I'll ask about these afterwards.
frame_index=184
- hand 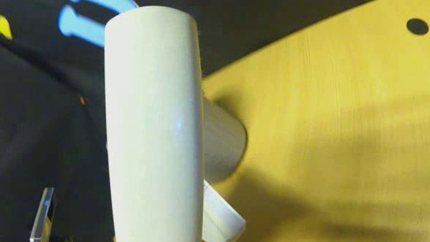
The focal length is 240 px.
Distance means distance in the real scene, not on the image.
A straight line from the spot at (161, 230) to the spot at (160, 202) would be 1.2 cm long.
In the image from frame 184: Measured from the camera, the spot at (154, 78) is 7.8 cm away.
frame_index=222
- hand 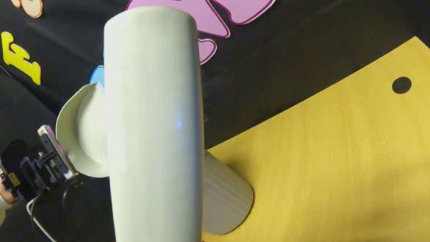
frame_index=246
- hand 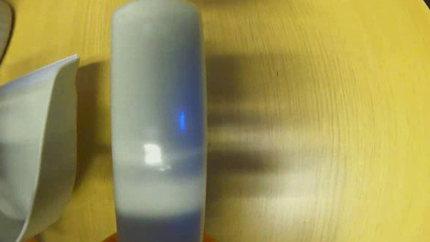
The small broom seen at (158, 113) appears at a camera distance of 7.9 cm.
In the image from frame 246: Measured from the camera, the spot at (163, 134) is 7.9 cm away.
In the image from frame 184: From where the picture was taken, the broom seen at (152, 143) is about 7.7 cm away.
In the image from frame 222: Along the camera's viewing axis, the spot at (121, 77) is 8.0 cm out.
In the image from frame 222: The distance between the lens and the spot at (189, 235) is 8.3 cm.
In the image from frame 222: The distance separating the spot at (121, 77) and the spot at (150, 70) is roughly 1.1 cm.
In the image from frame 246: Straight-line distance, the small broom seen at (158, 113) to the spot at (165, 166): 2.0 cm.
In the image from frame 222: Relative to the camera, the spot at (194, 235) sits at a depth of 8.5 cm.
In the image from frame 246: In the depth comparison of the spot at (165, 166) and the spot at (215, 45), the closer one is the spot at (165, 166).
